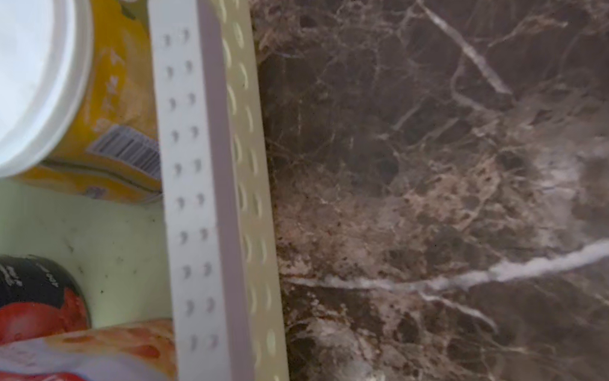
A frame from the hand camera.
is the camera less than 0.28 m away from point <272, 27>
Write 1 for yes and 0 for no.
1
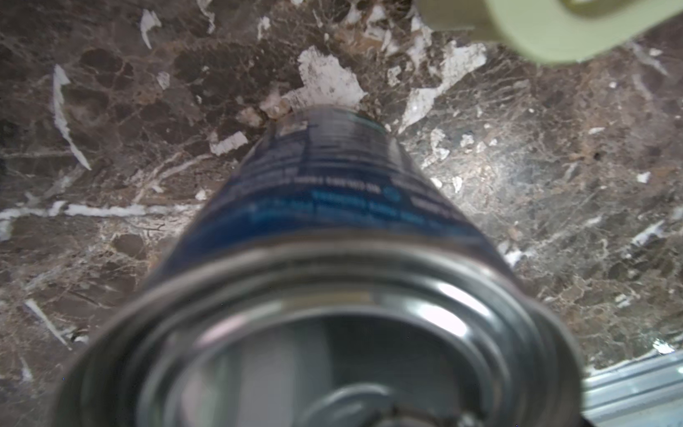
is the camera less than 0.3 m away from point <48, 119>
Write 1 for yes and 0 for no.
1
